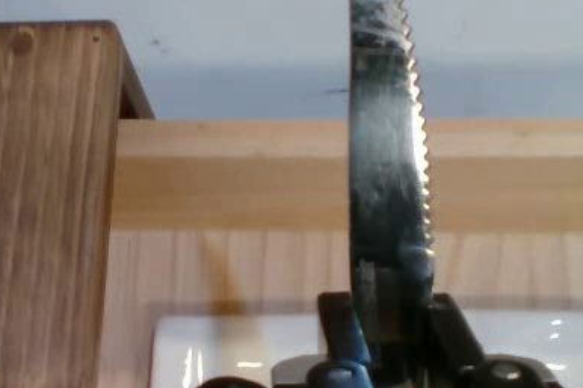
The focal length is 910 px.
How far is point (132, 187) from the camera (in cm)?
36.0
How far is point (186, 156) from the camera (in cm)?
32.7
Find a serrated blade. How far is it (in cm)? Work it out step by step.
Position in the image: (391, 257)
Endpoints: (348, 150), (424, 149)
Apparent size = √((424 - 348)² + (150 - 149)²) = 76 px
True size ≈ 1.4 cm
Depth = focal length × true size / apparent size = 910 × 1.4 / 76 = 16.8 cm
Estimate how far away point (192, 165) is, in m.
0.334
